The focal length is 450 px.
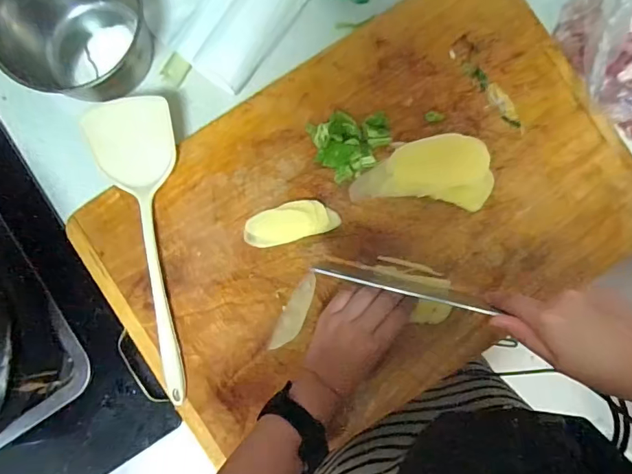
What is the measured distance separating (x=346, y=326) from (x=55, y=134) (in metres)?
0.439

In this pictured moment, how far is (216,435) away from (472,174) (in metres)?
0.383

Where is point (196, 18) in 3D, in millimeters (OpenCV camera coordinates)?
(-138, -254, 548)

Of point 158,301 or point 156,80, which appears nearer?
point 158,301

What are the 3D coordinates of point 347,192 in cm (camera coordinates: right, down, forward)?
(3.4, -4.8, 49.0)

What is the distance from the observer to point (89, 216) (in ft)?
1.673

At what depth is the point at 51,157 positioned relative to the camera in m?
0.567

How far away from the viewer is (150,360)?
0.490 m

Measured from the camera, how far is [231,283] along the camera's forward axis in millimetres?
489

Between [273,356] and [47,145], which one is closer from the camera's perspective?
[273,356]

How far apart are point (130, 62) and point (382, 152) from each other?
0.297 m

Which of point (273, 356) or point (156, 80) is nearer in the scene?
point (273, 356)

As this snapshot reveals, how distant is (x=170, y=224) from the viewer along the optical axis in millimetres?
501

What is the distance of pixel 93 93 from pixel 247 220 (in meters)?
0.229

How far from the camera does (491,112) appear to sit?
0.495 m

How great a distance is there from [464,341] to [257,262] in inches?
9.25

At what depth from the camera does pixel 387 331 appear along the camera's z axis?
0.407 meters

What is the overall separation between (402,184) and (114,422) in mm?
422

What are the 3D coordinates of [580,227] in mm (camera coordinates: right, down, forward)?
(287, -10, 480)

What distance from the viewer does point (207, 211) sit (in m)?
0.502

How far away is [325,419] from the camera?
0.428 metres
